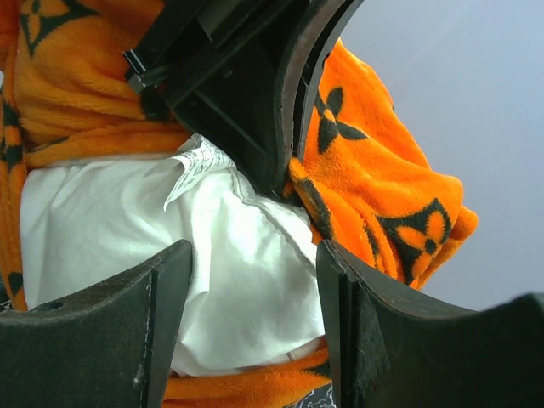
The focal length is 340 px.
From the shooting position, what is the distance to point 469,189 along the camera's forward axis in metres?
0.651

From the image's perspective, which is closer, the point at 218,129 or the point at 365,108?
the point at 218,129

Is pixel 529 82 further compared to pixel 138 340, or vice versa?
pixel 529 82

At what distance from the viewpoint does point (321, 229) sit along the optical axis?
17.2 cm

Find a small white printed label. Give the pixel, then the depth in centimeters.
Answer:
(200, 166), 15.5 centimeters

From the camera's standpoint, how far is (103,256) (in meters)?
0.157

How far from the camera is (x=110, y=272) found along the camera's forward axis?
155mm

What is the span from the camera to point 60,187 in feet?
0.586

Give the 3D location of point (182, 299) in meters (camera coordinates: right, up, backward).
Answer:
(-0.034, -0.035, -0.126)

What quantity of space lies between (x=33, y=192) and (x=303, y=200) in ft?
0.491

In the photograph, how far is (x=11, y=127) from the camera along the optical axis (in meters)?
0.193

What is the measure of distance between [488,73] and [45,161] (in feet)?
2.265

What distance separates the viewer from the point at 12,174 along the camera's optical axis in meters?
0.188

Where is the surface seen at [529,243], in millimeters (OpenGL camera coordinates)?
(479, -68, -616)

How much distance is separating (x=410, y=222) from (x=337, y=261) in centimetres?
10.2

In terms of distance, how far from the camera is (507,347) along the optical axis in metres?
0.039

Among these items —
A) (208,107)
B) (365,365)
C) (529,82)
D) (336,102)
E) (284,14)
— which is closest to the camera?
(365,365)
